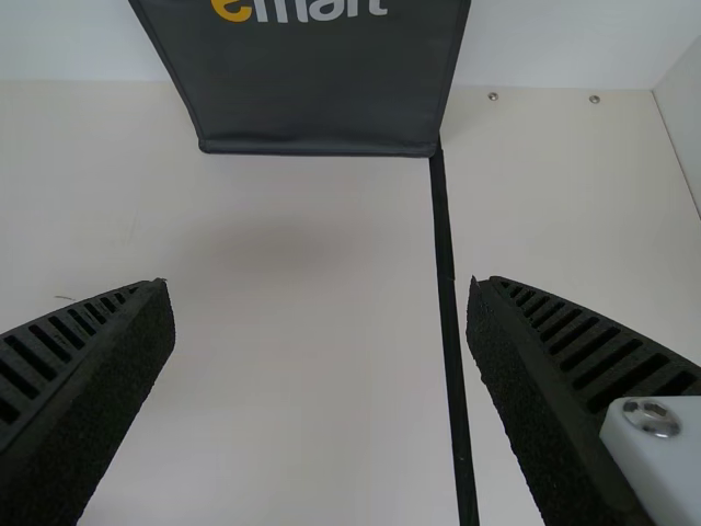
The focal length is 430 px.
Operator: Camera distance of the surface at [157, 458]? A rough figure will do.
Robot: approximately 388 mm
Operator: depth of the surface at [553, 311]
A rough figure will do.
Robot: approximately 95 mm
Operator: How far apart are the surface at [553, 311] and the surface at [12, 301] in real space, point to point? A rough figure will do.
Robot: approximately 538 mm
